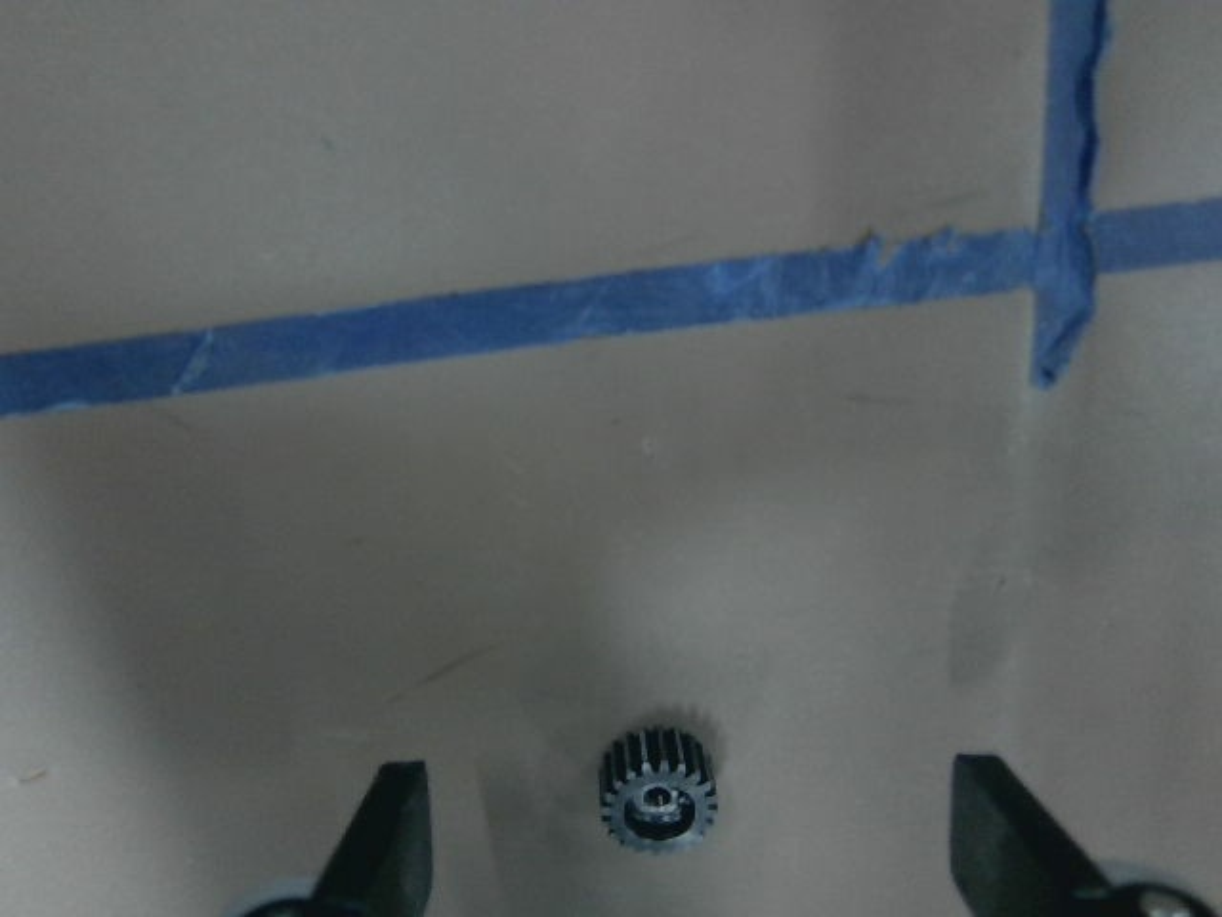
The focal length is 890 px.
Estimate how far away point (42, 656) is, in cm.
15.8
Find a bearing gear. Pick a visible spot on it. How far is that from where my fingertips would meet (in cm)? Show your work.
Where the fingertips would meet: at (684, 779), depth ≈ 16.0 cm
Bearing gear: at (655, 778), depth ≈ 16.3 cm
Forward = object depth − fingertip depth = 16.3 − 16.0 = 0.3 cm
Right of the fingertips ≈ -0.5 cm
Down from the fingertips ≈ 0.1 cm
Straight-line distance = √(forward² + right² + down²) = √(0.3² + (-0.5)² + 0.1²) = 0.6 cm
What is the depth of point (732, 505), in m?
0.154
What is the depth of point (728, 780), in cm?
17.5
